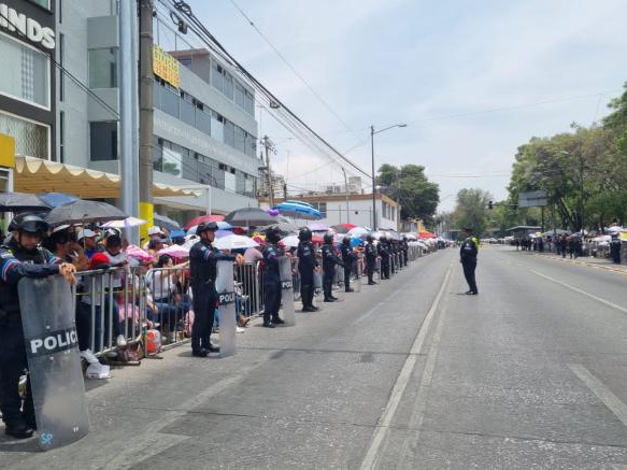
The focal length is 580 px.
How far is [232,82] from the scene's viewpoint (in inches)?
1556

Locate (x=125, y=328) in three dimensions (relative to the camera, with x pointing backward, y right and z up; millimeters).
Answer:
(-7433, -2434, -1209)

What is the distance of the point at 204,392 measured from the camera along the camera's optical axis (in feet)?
20.1

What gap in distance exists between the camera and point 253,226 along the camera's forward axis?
726 inches

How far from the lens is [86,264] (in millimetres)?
7111

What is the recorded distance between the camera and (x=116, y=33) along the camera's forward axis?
2468 centimetres

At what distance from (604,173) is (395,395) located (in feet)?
157

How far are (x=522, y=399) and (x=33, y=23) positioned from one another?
65.2 ft

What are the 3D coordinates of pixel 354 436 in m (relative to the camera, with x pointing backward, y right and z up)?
(-4.62, 0.32, -1.60)

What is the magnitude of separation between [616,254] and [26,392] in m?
37.3

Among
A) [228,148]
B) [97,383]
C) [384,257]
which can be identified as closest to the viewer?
[97,383]

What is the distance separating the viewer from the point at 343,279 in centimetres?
2052

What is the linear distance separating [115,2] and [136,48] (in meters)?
17.7

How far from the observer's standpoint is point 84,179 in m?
16.2

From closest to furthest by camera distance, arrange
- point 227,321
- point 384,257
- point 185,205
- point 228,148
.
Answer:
point 227,321, point 384,257, point 185,205, point 228,148

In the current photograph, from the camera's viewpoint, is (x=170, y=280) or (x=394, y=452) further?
(x=170, y=280)

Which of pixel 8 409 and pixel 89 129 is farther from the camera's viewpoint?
pixel 89 129

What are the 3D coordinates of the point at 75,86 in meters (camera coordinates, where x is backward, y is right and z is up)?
(-24.45, -10.13, 6.32)

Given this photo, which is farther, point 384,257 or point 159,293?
point 384,257

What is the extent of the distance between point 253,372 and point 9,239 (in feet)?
10.6

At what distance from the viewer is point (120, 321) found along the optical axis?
754 cm

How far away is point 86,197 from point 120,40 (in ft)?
38.3

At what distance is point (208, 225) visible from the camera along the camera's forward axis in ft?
27.0
